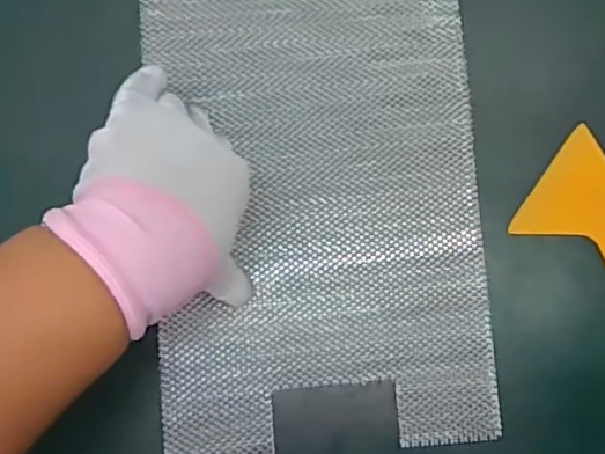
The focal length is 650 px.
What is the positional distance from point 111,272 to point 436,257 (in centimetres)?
20.9

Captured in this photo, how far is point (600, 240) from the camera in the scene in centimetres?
40.2

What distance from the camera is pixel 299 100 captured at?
1.373ft

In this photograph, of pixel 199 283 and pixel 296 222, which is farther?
pixel 296 222

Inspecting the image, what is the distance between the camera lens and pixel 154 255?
28.3cm

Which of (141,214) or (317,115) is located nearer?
(141,214)

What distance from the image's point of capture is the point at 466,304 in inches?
15.43

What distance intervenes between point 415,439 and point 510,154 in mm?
187

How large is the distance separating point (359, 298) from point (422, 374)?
0.200 feet

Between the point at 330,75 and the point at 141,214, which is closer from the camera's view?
the point at 141,214

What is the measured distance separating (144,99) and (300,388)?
0.607 ft

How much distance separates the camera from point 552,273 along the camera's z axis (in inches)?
15.99

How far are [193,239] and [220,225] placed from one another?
0.79 inches

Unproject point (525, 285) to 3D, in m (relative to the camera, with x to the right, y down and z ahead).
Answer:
(0.142, 0.037, 0.401)

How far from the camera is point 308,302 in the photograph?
395 mm

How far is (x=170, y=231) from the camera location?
11.43 inches

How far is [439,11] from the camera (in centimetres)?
41.6

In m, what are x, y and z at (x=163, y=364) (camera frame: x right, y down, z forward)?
(-0.081, 0.081, 0.380)

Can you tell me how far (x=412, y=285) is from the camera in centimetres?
39.9

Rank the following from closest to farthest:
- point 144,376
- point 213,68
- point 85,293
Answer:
point 85,293 → point 144,376 → point 213,68

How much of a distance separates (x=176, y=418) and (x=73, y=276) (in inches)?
5.62

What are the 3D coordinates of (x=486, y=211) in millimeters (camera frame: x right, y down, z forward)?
(115, -9, 399)

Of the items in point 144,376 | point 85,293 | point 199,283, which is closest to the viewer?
point 85,293
